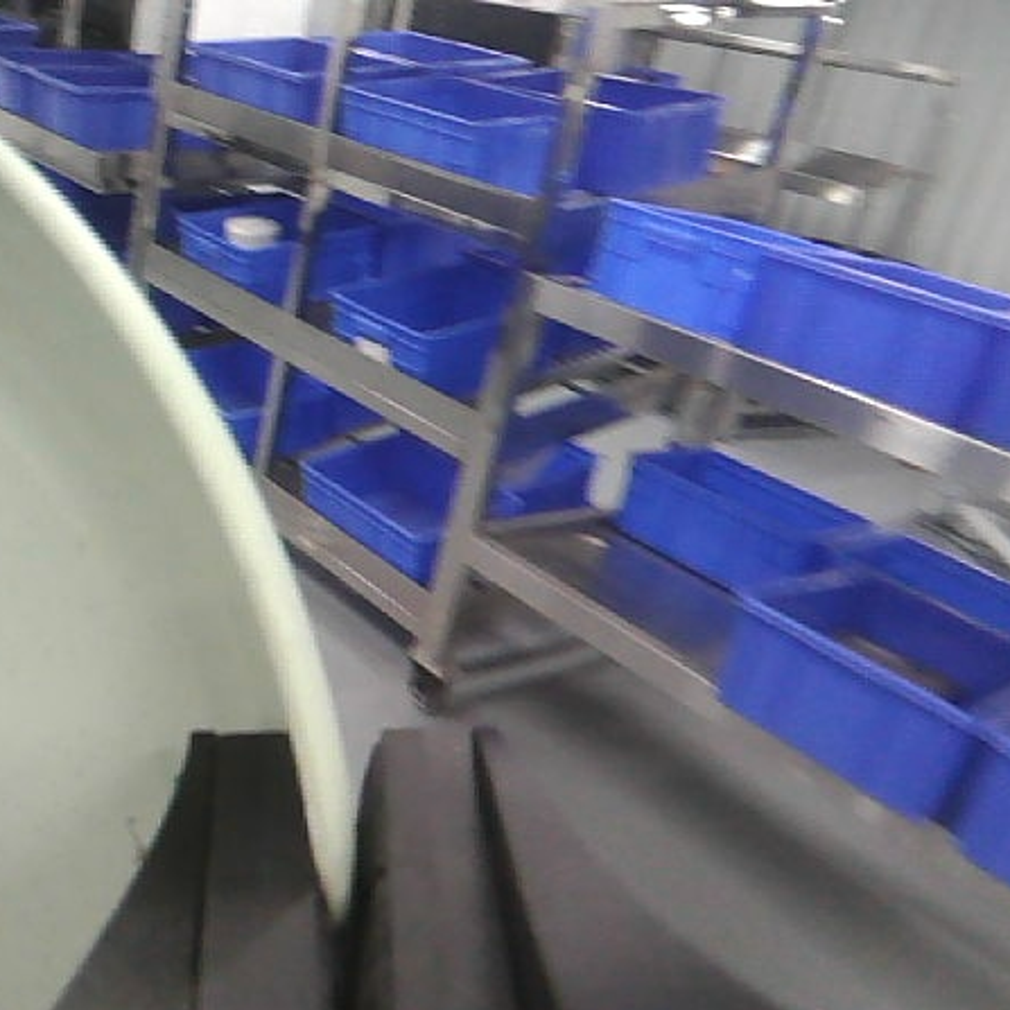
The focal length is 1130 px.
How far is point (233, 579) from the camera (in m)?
0.12
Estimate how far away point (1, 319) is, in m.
0.13
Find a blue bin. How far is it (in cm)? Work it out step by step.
Position in the image: (730, 520)
Edge pixels: (630, 477), (823, 565)
Size in the image = sqrt((823 - 630)^2 + (565 - 477)^2) = 212 px
Physical size ≈ 38.1 cm
Distance from the camera = focal length * physical size / size in the image = 1130 * 38.1 / 212 = 203.1 cm
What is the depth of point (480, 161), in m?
2.01
